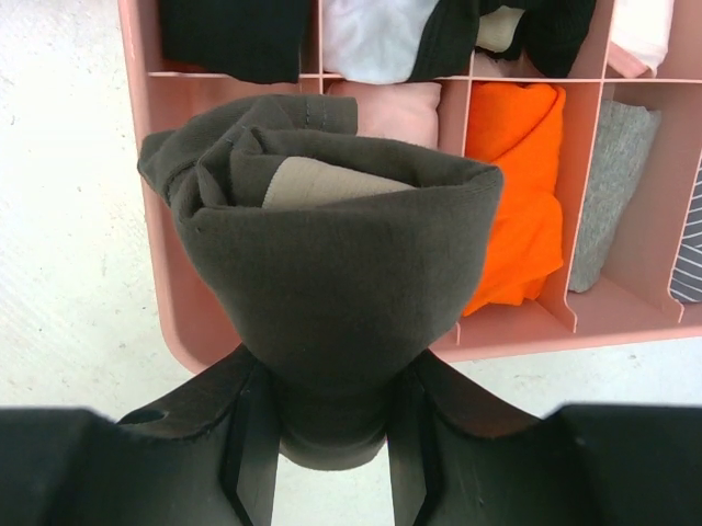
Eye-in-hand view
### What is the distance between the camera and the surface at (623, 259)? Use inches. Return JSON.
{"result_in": 10}

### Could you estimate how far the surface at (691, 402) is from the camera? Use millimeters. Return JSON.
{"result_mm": 378}

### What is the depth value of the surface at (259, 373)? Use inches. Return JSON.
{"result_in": 4}

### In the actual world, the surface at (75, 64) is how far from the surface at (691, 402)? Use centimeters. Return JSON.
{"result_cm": 47}

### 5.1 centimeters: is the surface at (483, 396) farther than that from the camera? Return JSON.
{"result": true}

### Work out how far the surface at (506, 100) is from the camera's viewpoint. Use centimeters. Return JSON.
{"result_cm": 19}

